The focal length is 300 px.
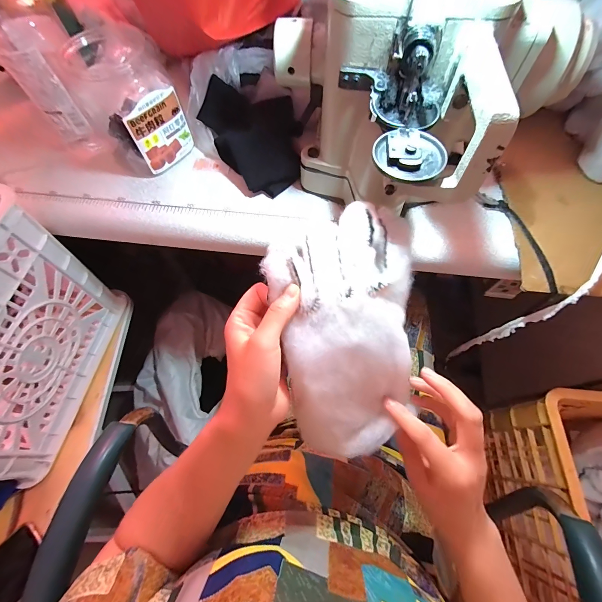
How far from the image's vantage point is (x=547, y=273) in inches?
13.80

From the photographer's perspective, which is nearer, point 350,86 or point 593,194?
point 350,86

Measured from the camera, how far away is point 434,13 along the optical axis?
229 mm

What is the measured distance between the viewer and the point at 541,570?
481 millimetres

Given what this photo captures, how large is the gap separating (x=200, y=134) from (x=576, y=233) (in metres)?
0.52

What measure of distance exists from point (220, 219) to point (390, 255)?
247 mm

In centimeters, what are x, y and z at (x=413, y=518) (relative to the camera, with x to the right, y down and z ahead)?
(12.8, 24.6, 33.7)

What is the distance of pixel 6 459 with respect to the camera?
0.39m

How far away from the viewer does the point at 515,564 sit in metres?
0.54

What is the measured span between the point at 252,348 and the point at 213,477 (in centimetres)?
12.1

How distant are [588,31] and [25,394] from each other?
762 mm

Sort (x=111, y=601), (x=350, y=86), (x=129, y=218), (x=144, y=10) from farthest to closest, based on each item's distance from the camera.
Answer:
(x=144, y=10)
(x=129, y=218)
(x=350, y=86)
(x=111, y=601)

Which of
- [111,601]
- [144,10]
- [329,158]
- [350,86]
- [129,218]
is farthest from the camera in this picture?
[144,10]

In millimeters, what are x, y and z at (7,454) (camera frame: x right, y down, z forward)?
(-389, 203, 394)

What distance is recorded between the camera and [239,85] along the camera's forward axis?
0.44 m

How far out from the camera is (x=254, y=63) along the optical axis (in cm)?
42.6

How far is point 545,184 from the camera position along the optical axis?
0.40 meters

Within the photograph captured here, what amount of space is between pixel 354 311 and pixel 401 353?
63 millimetres

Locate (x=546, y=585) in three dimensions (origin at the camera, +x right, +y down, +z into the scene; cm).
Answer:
(38.7, 44.8, 46.8)

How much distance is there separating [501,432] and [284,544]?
55.1cm

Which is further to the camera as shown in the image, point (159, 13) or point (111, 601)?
point (159, 13)

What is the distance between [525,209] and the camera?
1.273 ft

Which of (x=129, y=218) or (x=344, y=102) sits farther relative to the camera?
(x=129, y=218)
